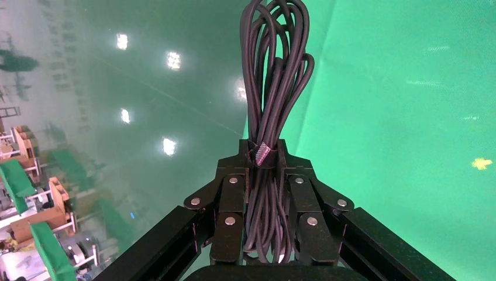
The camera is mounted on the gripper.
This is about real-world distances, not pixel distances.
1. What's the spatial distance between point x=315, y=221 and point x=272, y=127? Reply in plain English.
Roughly 6.4cm in a straight line.
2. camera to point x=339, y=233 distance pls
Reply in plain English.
About 10.2cm from the camera.
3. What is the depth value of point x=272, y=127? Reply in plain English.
Around 14.4cm.
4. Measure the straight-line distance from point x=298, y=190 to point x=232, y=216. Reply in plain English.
Roughly 3.4cm.
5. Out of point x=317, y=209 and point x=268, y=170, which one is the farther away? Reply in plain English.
Point x=268, y=170 is the more distant one.
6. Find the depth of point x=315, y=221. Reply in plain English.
Point x=315, y=221 sits about 9.3cm away.
